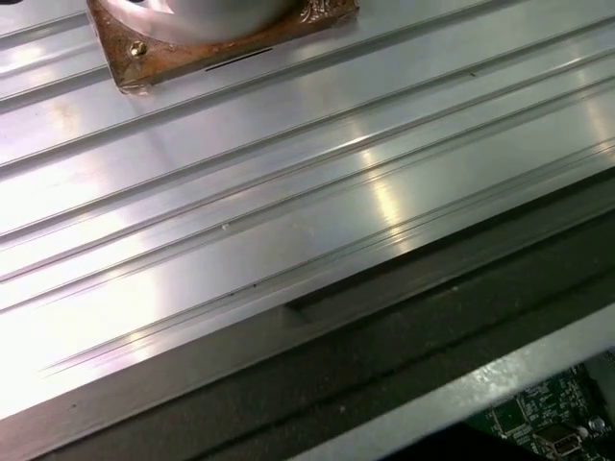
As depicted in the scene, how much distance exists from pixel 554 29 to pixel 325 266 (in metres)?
0.226

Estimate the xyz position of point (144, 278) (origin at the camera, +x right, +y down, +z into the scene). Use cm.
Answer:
(-9.7, 2.6, 22.6)

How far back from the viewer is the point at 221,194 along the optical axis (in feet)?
0.757

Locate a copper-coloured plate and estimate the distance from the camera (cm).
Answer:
[193,43], 23.1 cm

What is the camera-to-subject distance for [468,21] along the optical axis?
25.2 cm

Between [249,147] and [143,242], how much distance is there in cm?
8.5

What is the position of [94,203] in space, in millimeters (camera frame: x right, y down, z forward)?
(-126, -19, 223)

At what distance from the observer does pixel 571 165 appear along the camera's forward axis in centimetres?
24.9

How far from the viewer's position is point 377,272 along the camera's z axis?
0.233 meters

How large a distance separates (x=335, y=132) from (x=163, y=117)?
106 mm

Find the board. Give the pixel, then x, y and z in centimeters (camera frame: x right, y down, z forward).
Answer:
(548, 423), at (12.7, 9.9, 19.8)

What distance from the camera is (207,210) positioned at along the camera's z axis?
22.9 cm

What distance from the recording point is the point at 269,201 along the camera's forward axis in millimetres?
233

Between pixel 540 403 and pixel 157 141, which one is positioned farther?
pixel 157 141

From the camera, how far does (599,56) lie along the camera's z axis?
0.257 meters

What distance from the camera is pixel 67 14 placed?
9.20 inches

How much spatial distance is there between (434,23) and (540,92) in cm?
8.5
